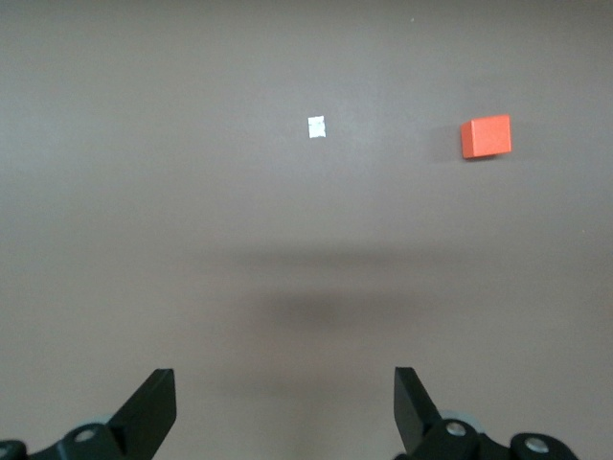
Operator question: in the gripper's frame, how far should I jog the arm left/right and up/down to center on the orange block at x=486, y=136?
right by 24.4 centimetres, up by 16.2 centimetres
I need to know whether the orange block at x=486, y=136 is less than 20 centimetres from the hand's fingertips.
no
